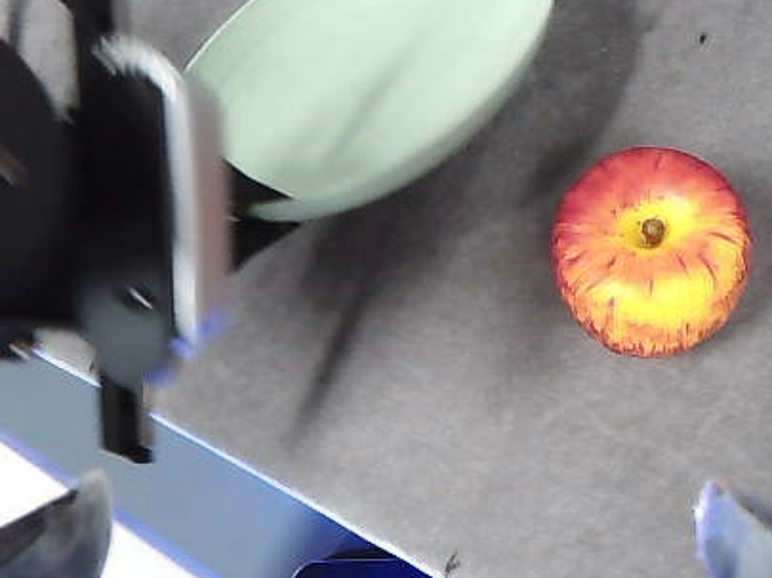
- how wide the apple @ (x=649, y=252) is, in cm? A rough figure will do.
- About 7 cm across.
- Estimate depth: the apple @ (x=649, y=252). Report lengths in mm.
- I'd estimate 289 mm.
